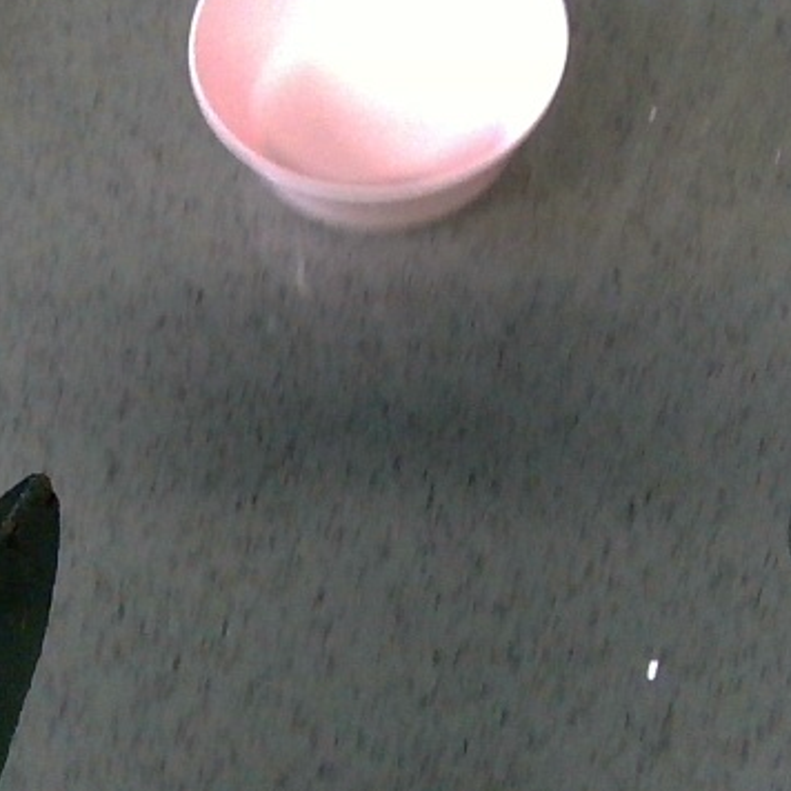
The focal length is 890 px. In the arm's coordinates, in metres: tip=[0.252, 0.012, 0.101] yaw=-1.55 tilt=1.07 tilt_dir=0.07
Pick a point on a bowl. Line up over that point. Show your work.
Bowl: at (378, 45)
Spot straight below the gripper: (425, 695)
Offset right in the image ≈ -0.011 m
Offset up in the image ≈ 0.219 m
Image right, in the arm's axes = (cos(yaw), sin(yaw)) = (cos(-1.55), sin(-1.55)) = (0.021, -1.000)
Image up, in the arm's axes = (-sin(yaw), cos(yaw)) = (1.000, 0.021)
Move = offset right × image right + offset up × image up = -0.011 × (0.021, -1.000) + 0.219 × (1.000, 0.021) = (0.219, 0.016) m
New position = tip + move = (0.252, 0.012) + (0.219, 0.016) = (0.471, 0.028) m
Length of the move = √(0.219² + 0.016²) = 0.220 m
Lined up already (within 0.02 m)? 0.220 ≥ 0.02, so no
